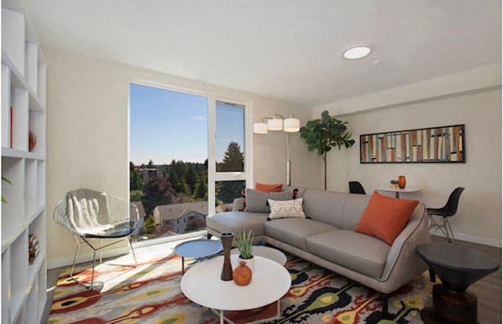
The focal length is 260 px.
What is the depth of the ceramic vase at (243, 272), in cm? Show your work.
Opposite edges: (242, 261), (242, 286)
Actual span ≈ 17.3 cm
Apparent span = 286 − 261 = 25 px
Depth = focal length × actual span ÷ apparent span = 260 × 17.3 ÷ 25 = 179.9 cm
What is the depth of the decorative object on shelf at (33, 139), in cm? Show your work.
Opposite edges: (30, 130), (30, 151)
Actual span ≈ 16.3 cm
Apparent span = 151 − 130 = 21 px
Depth = focal length × actual span ÷ apparent span = 260 × 16.3 ÷ 21 = 201.8 cm
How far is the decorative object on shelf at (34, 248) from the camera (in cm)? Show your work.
Opposite edges: (32, 233), (32, 263)
Actual span ≈ 21.4 cm
Apparent span = 263 − 233 = 30 px
Depth = focal length × actual span ÷ apparent span = 260 × 21.4 ÷ 30 = 185.5 cm
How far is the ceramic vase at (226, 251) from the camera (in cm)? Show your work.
Opposite edges: (226, 232), (226, 281)
Actual span ≈ 35.6 cm
Apparent span = 281 − 232 = 49 px
Depth = focal length × actual span ÷ apparent span = 260 × 35.6 ÷ 49 = 188.9 cm
